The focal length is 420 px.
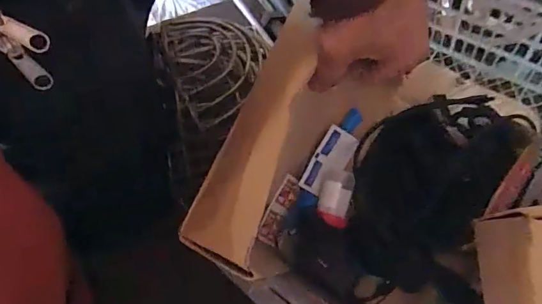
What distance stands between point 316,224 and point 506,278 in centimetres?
23.8

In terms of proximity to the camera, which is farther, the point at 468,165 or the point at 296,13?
the point at 468,165

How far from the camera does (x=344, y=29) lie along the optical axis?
28.0 centimetres

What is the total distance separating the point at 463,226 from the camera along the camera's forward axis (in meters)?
0.46

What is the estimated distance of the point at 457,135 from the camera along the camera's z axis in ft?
1.64

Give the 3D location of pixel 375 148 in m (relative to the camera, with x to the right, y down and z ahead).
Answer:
(0.133, -0.004, 0.532)

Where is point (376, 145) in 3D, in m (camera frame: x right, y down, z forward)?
(0.134, -0.009, 0.531)

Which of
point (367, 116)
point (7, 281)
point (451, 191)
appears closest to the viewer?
point (7, 281)

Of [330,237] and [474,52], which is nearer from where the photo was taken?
[330,237]

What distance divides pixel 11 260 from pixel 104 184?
0.27m

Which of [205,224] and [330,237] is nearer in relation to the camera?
[205,224]

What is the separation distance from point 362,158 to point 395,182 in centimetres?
5.2

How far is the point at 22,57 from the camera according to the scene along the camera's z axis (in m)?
0.25

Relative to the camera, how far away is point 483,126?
49.2 centimetres

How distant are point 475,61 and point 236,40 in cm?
33.3

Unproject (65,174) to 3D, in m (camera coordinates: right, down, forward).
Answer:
(-0.242, 0.026, 0.493)

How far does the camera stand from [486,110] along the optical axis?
0.49 m

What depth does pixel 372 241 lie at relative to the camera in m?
0.50

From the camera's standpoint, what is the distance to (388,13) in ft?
0.87

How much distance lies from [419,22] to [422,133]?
0.28 metres

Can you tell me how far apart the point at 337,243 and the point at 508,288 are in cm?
22.2

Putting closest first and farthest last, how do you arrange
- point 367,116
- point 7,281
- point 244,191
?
1. point 7,281
2. point 244,191
3. point 367,116

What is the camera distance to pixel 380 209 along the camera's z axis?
505mm
